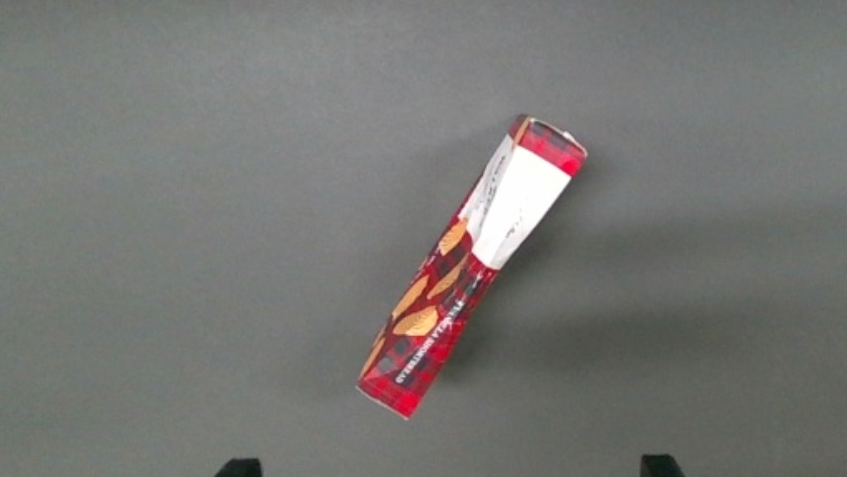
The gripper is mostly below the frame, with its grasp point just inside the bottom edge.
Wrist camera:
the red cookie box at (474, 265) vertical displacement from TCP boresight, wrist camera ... up 7 mm
